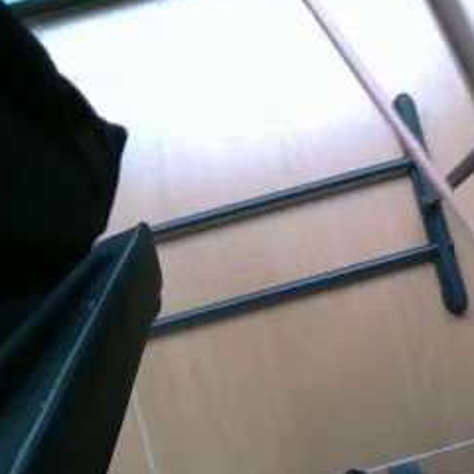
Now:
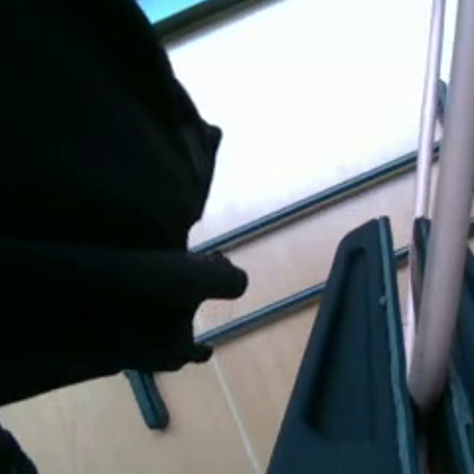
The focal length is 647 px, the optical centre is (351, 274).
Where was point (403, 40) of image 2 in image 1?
[374, 44]
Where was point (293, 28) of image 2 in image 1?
[257, 11]
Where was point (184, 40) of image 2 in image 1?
[135, 3]
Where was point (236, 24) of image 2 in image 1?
out of view
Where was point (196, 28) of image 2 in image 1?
out of view
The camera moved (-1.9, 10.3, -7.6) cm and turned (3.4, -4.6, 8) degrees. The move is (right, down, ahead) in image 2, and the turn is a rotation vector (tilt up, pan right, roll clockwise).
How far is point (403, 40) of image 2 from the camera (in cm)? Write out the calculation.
Same point in image 1: (374, 44)
Lens distortion: small
With the camera's turn undone = (374, 44) rotated by (-3.4, 4.6, -8) degrees = (396, 81)
Disparity in y = 81 − 40 = 41 px
Pixels from centre = 81 − 274 = -193 px
Depth = (focal length × move down − pixels from centre × move ahead) ÷ disparity = (647 × 10.3 − (-193) × (-7.6)) ÷ 41 = (6664.1 − 1466.8) ÷ 41 = 5197.3 ÷ 41 = 126.8 cm
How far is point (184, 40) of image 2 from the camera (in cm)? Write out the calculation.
Same point in image 1: (135, 3)
Lens distortion: small
With the camera's turn undone = (135, 3) rotated by (-3.4, 4.6, -8) degrees = (164, 80)
Disparity in y = 80 − 40 = 40 px
Pixels from centre = 80 − 274 = -194 px
Depth = (focal length × move down − pixels from centre × move ahead) ÷ disparity = (647 × 10.3 − (-194) × (-7.6)) ÷ 40 = (6664.1 − 1474.4) ÷ 40 = 5189.7 ÷ 40 = 129.7 cm
